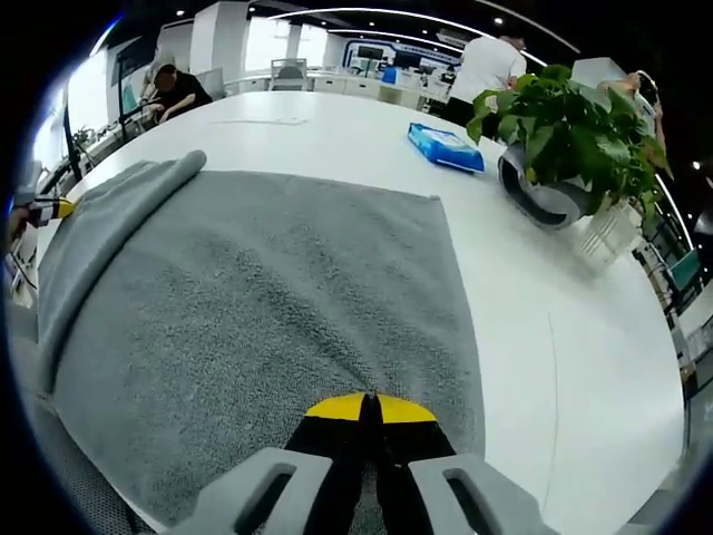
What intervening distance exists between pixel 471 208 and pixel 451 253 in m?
0.12

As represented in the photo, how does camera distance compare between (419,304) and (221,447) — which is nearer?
(221,447)

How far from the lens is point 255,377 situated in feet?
0.36

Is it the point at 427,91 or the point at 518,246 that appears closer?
the point at 518,246

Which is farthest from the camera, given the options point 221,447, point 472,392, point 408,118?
point 408,118

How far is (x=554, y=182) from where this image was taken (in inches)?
9.51

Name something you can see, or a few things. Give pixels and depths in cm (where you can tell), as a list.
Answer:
- potted plant [568,145]
- towel [279,323]: 13.3 cm
- blue packet [446,146]: 33.8 cm

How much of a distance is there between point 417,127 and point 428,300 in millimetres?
425

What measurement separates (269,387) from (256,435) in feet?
0.09

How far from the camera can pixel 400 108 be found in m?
0.72

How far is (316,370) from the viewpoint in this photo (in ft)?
0.39

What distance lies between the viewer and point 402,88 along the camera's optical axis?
6.767 ft

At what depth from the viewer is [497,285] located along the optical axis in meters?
0.19

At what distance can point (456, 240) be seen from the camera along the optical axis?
220 millimetres

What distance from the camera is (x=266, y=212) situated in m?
0.20

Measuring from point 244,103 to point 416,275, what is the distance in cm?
92.5

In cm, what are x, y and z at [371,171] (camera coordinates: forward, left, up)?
(28.4, -0.6, 14.9)

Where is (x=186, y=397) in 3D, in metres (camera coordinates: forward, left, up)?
(0.093, 0.103, -0.064)
